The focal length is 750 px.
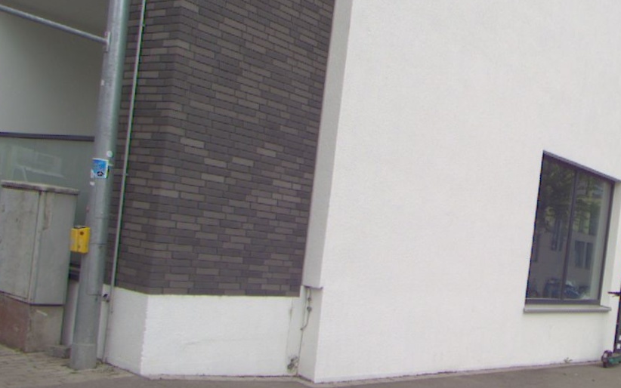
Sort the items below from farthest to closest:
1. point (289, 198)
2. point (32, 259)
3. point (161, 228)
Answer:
point (289, 198)
point (32, 259)
point (161, 228)

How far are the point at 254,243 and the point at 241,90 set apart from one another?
1.32 meters

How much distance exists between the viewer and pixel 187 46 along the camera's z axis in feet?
21.4

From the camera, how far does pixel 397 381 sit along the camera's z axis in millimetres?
8049

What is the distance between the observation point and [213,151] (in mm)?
6707

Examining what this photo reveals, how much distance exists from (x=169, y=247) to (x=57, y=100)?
3910 millimetres

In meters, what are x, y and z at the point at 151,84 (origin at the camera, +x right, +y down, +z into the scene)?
(-1.26, -0.85, 6.63)

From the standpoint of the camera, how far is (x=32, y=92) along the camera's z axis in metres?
9.45

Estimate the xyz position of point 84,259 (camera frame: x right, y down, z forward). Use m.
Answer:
(-1.75, 0.52, 6.42)

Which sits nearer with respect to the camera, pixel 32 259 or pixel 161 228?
pixel 161 228

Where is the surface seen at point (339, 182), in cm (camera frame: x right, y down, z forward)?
(31, -11, 755)

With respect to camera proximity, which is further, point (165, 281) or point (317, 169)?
point (317, 169)

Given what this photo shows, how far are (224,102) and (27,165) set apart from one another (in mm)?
2472

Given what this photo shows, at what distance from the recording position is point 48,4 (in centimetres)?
914

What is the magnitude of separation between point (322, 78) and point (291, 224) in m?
1.43

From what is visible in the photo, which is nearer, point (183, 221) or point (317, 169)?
point (183, 221)

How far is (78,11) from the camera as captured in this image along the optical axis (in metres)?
9.28

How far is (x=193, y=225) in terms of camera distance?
663cm

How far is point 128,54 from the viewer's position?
6.86 meters

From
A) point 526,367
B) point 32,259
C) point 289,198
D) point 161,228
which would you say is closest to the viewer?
point 161,228

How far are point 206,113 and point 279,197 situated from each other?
109 centimetres

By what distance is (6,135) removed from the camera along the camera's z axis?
27.5 feet

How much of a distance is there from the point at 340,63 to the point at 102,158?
2458 mm
